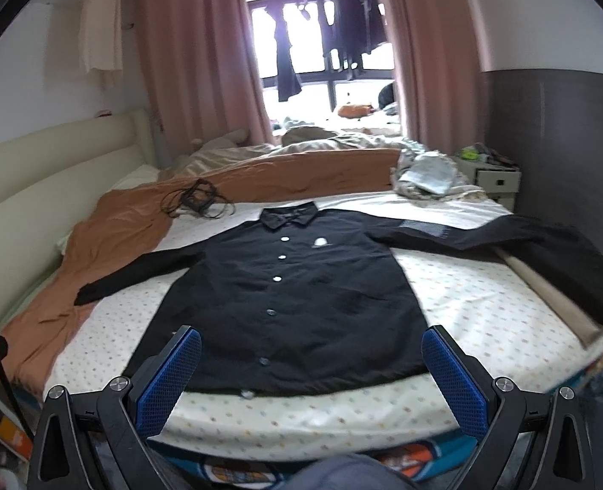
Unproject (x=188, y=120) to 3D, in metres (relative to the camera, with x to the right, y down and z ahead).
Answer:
(-0.830, -0.914, 1.659)

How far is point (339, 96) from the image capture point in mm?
2379

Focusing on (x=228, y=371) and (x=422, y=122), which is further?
(x=422, y=122)

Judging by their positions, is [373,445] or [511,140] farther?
[511,140]

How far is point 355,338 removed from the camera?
373 mm

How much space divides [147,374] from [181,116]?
6.635 ft

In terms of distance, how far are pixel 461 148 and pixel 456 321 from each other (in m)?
1.795

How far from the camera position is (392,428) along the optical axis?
255mm

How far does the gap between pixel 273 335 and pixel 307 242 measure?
338 mm

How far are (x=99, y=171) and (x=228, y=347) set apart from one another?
4.811 ft

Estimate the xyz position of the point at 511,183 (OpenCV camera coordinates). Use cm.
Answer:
(138.3, -42.5, 131.4)

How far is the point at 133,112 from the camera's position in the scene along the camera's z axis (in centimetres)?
149.6

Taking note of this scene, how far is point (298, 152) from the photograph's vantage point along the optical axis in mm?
1126

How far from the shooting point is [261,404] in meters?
0.299

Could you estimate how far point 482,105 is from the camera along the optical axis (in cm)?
147.2

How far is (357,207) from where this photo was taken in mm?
877

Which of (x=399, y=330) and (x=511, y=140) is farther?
(x=511, y=140)

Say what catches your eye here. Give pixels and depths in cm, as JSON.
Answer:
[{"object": "nightstand", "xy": [494, 172], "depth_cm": 130.0}]
